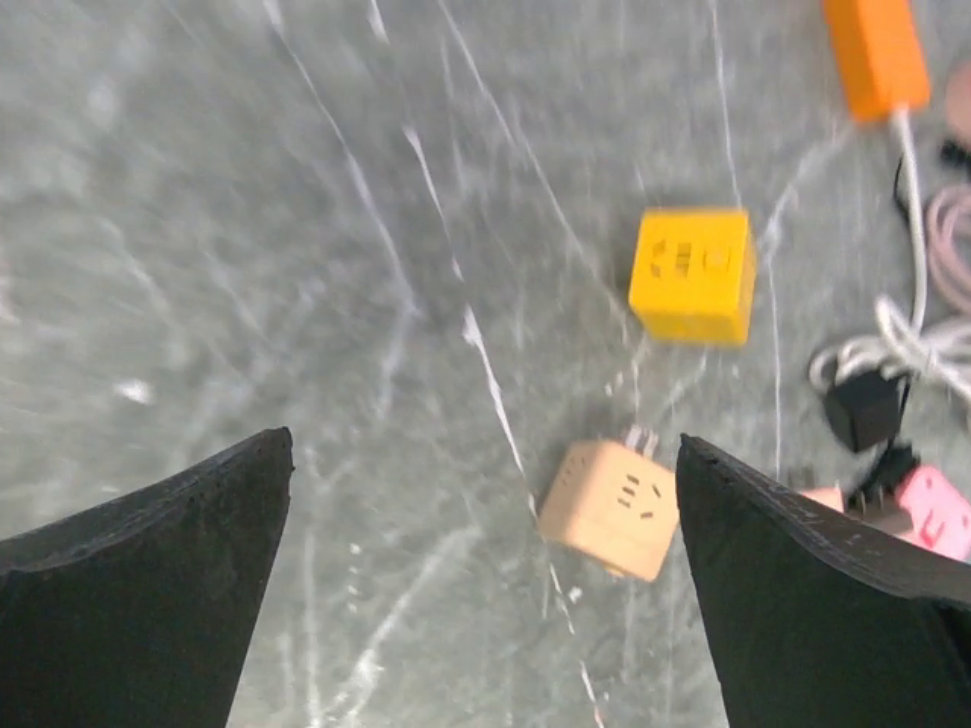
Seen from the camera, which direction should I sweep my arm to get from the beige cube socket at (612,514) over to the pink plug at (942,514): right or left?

Right

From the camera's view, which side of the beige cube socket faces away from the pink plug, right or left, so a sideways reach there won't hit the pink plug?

Left

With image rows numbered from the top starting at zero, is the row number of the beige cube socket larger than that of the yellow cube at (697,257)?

Yes

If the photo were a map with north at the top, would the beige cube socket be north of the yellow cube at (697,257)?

No

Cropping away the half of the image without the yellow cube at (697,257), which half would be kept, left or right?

Right

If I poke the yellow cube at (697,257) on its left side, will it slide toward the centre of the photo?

No

